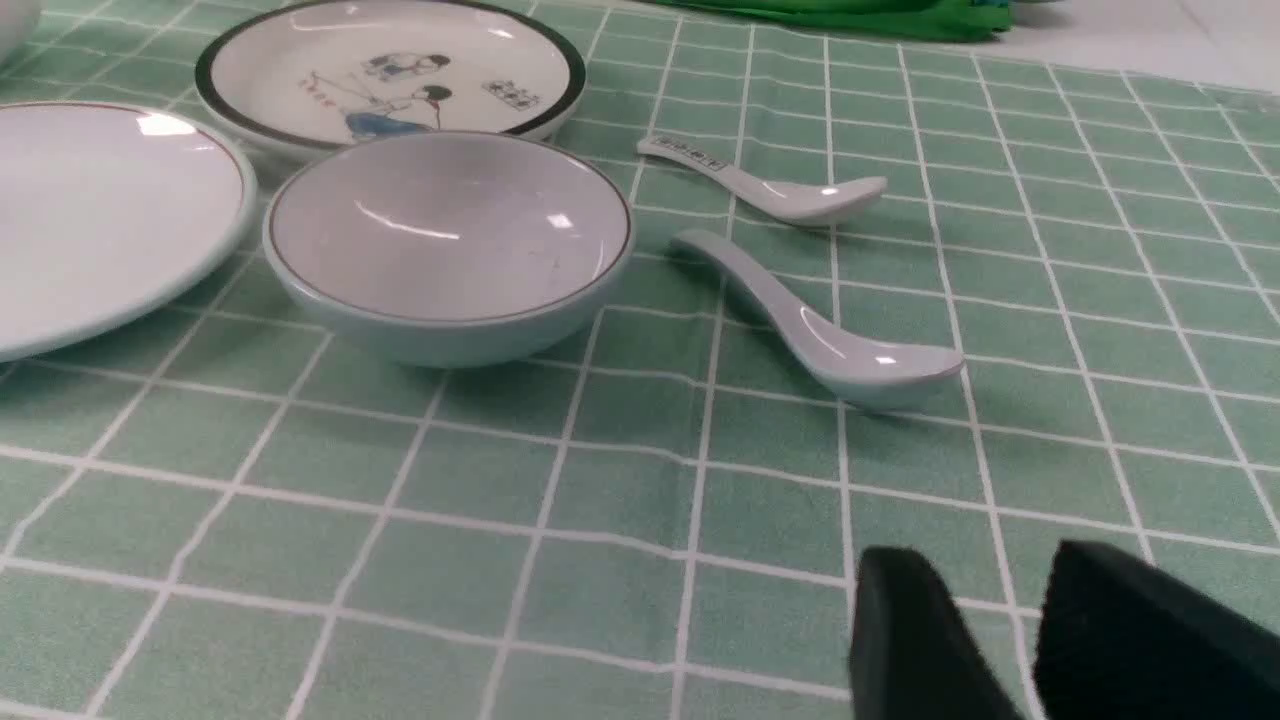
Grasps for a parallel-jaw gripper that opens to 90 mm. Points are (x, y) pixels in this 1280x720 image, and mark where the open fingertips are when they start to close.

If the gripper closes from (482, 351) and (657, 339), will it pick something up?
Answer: No

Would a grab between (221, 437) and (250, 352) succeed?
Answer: No

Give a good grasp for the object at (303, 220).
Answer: [[474, 273], [646, 290]]

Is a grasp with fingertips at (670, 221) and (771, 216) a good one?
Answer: No

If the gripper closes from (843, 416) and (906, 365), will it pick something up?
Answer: Yes

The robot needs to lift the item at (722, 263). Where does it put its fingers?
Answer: [[719, 354], [835, 301]]

